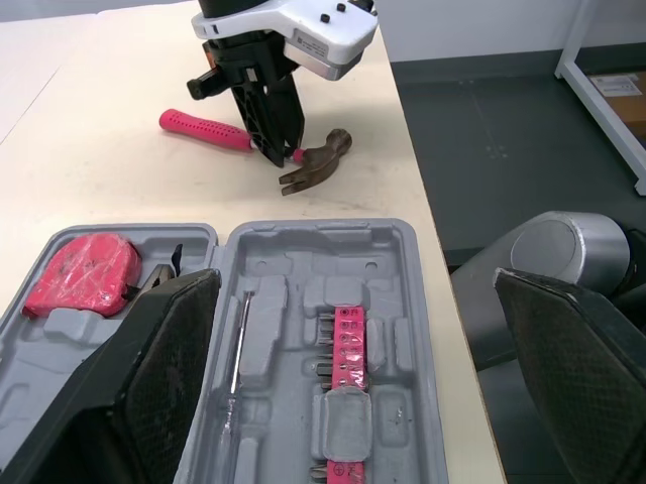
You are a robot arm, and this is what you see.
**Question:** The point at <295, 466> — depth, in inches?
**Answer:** Around 7.2 in.

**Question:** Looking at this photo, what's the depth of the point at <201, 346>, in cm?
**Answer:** 8.6 cm, roughly.

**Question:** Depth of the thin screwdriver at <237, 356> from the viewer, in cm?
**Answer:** That's 21.1 cm.

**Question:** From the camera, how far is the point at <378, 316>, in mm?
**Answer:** 221 mm, roughly.

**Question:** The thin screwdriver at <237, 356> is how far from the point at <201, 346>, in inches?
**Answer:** Close to 5.2 in.

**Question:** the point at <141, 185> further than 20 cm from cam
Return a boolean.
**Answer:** True

